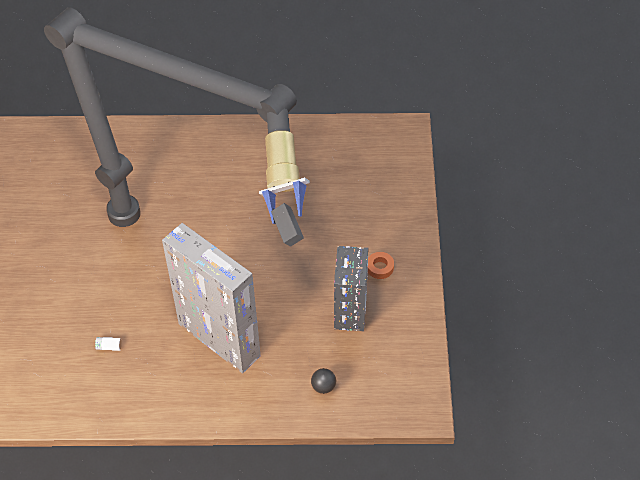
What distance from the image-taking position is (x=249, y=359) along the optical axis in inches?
95.53

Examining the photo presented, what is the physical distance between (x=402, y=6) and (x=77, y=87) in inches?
87.75

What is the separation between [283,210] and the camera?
2253 millimetres

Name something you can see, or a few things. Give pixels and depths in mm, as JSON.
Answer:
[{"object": "ball", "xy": [323, 380], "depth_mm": 2372}]

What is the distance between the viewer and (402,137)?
2.821 metres

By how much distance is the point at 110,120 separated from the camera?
2.865 metres

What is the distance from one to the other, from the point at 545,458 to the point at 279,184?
55.36 inches

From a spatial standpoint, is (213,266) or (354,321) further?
(354,321)

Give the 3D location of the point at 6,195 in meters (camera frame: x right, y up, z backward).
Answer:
(-0.723, 0.103, -2.729)

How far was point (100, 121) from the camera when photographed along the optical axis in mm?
2428

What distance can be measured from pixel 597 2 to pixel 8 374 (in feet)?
9.159

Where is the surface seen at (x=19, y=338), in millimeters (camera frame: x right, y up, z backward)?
(-634, -208, -2497)

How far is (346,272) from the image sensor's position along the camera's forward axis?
238.0 cm

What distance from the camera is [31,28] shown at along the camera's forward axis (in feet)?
14.163

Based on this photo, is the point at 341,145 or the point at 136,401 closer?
the point at 136,401

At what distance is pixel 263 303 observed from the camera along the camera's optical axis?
8.341ft

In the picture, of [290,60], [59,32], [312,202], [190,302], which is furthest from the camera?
[290,60]

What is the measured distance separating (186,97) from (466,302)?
124.9 centimetres
